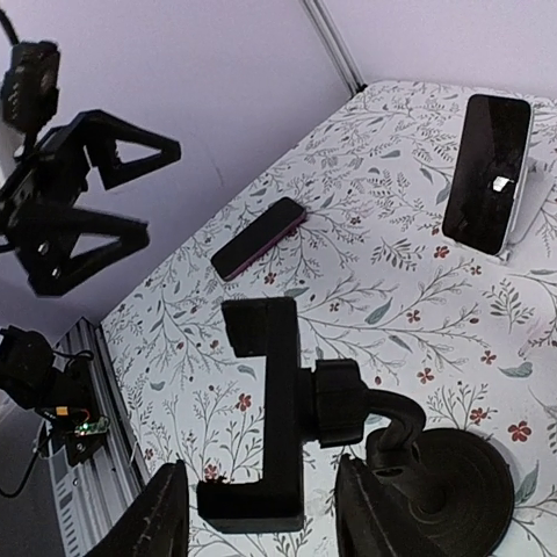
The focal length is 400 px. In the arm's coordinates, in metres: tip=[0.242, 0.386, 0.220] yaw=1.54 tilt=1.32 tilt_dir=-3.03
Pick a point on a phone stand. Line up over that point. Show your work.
Phone stand: at (536, 188)
Where the gripper would land: (261, 479)
Offset right in the image: about 0.228 m
Offset up in the image: about 0.276 m
Image right, in the arm's axes = (cos(yaw), sin(yaw)) = (cos(1.54), sin(1.54)) = (0.031, 1.000)
Image up, in the arm's axes = (-sin(yaw), cos(yaw)) = (-1.000, 0.031)
Move = offset right * image right + offset up * image up = 0.228 * (0.031, 1.000) + 0.276 * (-1.000, 0.031) = (-0.269, 0.237) m
Target = tip + move = (0.242, 0.386) + (-0.269, 0.237) = (-0.027, 0.623) m
Distance to move = sqrt((-0.269)^2 + 0.237^2) = 0.359 m
Already lined up (within 0.02 m)? 0.359 >= 0.02, so no
